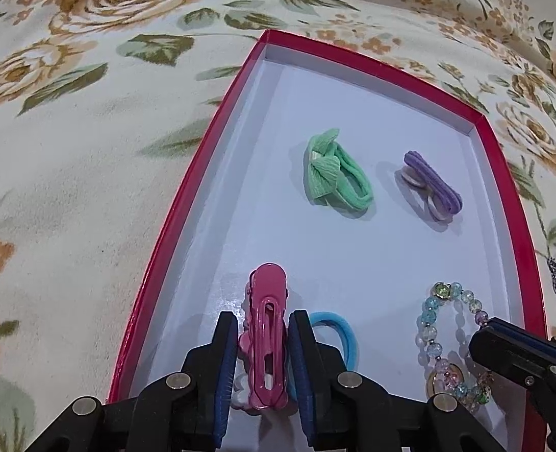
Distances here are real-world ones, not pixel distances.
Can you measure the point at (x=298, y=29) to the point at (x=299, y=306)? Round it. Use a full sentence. The real-world distance between the point at (x=298, y=29) and the point at (x=299, y=306) is approximately 30 centimeters.
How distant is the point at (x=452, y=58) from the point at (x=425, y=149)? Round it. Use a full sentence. The point at (x=452, y=58) lies at a distance from the point at (x=425, y=149) of about 24 centimeters.
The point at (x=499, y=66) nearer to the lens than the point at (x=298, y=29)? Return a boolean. false
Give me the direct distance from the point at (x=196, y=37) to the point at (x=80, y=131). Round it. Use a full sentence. The distance from the point at (x=196, y=37) to the point at (x=80, y=131) is 16 centimeters.
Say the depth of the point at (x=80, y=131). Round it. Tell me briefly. The scene depth at the point at (x=80, y=131) is 19 centimeters.
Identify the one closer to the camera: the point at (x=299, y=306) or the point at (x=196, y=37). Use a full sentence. Depth-wise, of the point at (x=299, y=306) and the point at (x=196, y=37), the nearer is the point at (x=299, y=306).
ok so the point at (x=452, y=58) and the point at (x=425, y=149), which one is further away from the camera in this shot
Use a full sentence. Depth comparison of the point at (x=452, y=58) and the point at (x=425, y=149): the farther is the point at (x=452, y=58).
